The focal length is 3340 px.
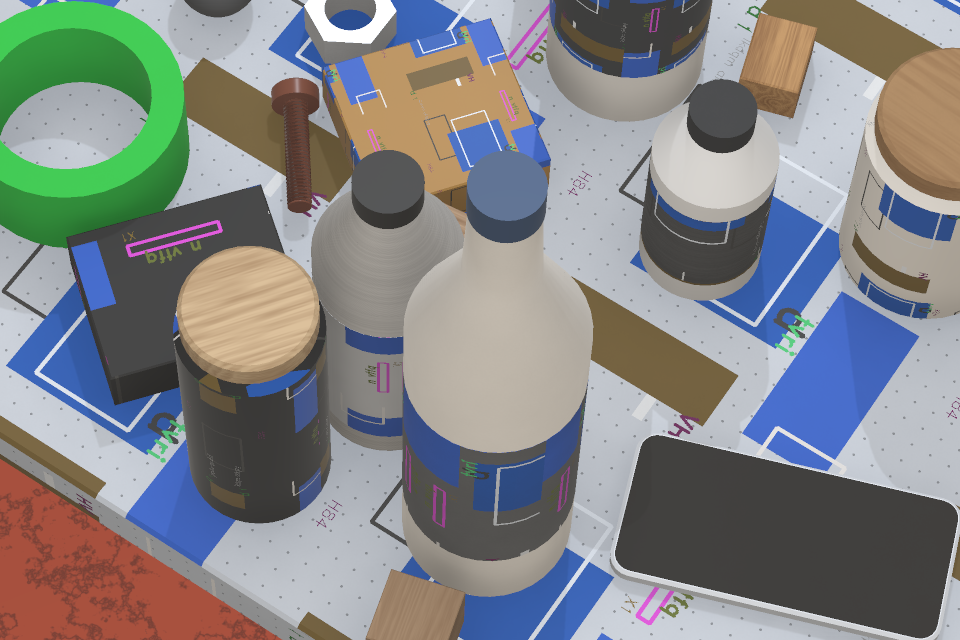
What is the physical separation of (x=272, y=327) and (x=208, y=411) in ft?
0.181

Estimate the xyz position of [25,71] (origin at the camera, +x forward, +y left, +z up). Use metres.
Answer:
(1.574, 0.214, 0.117)

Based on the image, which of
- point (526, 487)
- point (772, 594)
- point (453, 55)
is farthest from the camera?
point (453, 55)

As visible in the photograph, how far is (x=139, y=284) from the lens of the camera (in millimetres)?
1518

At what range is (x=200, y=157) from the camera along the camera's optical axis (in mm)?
1581

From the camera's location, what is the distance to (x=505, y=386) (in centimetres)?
130.7

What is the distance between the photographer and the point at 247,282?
4.517 feet

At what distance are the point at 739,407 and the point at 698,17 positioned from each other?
0.594 feet

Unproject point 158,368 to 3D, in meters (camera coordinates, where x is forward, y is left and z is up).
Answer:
(1.501, 0.145, -0.022)

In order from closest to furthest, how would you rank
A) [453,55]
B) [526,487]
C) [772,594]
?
1. [526,487]
2. [772,594]
3. [453,55]

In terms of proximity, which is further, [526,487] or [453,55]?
[453,55]

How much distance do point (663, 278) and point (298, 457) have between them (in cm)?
21.0

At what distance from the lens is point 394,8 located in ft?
5.244

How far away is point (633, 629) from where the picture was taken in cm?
147.6

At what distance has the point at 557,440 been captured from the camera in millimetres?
1360

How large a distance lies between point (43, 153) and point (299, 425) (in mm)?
244

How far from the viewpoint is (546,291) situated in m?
1.291

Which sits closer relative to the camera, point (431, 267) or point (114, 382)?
point (431, 267)

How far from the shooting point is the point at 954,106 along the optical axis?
1.459 metres

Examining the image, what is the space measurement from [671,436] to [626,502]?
0.039 meters

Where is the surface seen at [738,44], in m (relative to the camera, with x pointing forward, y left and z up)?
(1.618, -0.125, 0.134)

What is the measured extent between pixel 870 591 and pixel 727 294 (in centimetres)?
16.3
